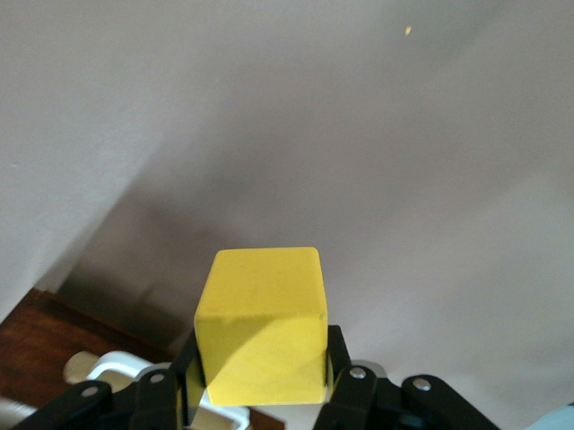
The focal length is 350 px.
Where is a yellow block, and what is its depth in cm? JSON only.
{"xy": [262, 309], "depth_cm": 12.9}
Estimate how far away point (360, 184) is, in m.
0.379
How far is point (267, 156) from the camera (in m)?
0.360
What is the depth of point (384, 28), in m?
0.296
